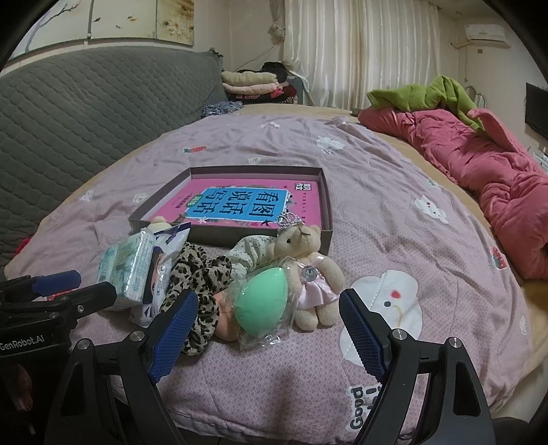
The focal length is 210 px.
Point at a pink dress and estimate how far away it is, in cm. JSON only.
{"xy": [316, 292], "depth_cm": 18.5}
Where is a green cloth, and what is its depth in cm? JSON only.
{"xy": [406, 99], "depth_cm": 70.9}
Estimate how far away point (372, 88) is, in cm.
201.7
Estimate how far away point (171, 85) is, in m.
0.886
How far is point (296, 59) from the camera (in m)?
1.974
